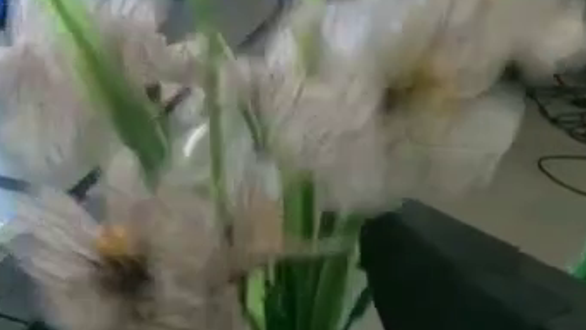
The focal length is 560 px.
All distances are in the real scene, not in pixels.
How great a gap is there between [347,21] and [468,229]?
3.6 centimetres

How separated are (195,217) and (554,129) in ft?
8.548

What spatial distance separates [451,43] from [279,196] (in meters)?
0.034

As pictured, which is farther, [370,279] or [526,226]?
[526,226]

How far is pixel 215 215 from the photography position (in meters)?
0.075

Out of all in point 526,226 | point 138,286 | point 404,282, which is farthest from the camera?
point 526,226

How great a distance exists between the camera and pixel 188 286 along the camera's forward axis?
7.4 cm

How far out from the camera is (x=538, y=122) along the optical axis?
250.8cm

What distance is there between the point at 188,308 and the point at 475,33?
5.7 centimetres

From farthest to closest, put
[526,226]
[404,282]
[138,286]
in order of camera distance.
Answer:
[526,226] > [404,282] > [138,286]

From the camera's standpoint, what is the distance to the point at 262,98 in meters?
0.078

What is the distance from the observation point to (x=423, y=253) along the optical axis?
87 millimetres

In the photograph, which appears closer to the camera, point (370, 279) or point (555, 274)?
point (555, 274)

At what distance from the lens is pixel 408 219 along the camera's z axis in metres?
0.093

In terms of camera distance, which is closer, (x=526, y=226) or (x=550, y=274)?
(x=550, y=274)

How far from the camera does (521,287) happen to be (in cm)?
7.2

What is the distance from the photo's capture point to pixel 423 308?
0.088m

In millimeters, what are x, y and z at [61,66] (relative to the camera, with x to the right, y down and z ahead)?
(-32, -14, 74)

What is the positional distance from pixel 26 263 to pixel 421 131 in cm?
5.8

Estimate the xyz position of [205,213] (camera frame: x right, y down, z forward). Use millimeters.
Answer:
(-12, 6, 75)

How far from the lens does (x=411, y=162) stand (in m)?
0.087

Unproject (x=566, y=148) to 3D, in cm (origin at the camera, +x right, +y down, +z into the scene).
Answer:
(103.7, -7.1, 233.1)

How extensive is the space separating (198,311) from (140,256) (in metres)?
0.011
